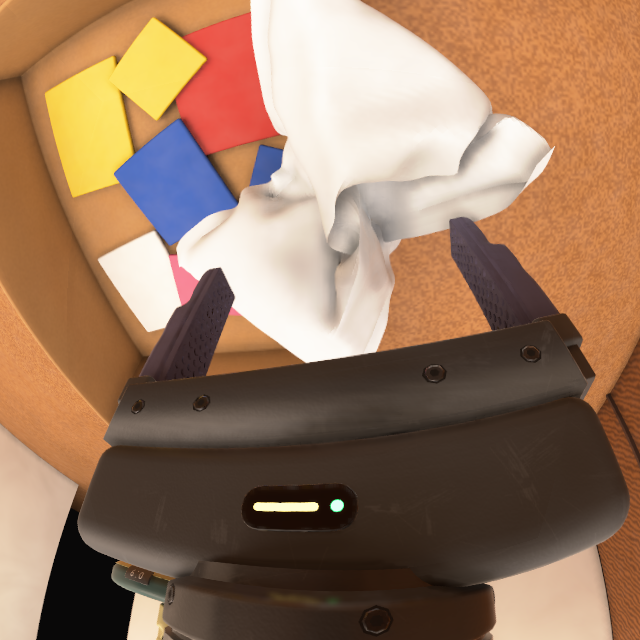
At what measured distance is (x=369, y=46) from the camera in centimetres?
8.9

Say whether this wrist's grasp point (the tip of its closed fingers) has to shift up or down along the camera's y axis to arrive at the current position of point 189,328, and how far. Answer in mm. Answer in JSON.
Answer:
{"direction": "down", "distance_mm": 32}

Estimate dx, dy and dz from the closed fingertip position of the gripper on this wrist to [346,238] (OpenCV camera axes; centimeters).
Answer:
(0.7, -1.3, 1.1)

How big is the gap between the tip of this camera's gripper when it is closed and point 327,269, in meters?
0.04

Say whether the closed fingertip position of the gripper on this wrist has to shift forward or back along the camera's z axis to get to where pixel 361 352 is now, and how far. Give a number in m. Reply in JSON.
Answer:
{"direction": "forward", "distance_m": 0.092}

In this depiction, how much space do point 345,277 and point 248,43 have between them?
0.31m

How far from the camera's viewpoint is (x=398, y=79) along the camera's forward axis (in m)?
0.10

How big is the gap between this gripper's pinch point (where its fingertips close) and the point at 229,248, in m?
0.09

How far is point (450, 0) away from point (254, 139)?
0.973ft

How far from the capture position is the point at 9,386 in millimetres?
794

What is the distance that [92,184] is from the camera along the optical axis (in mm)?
358

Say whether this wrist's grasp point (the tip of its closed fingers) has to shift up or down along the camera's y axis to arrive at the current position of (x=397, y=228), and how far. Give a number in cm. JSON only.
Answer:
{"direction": "up", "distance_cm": 2.5}

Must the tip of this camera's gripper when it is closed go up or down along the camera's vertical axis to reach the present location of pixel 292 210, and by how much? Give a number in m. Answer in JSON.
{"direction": "up", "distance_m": 0.038}

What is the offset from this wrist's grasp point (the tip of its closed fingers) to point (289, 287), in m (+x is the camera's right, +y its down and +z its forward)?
(-0.025, 0.010, 0.042)

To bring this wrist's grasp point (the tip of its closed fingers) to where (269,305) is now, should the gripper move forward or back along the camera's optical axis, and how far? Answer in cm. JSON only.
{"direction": "forward", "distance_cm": 5.4}

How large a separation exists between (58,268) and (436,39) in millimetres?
606

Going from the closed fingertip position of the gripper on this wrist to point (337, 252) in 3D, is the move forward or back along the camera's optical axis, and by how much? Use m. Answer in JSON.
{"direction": "forward", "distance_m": 0.038}

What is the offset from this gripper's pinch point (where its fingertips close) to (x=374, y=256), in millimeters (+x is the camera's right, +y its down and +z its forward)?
(24, -8, 32)

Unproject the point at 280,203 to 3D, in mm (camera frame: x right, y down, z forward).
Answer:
(-27, -79, 209)

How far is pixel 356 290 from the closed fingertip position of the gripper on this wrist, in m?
0.02
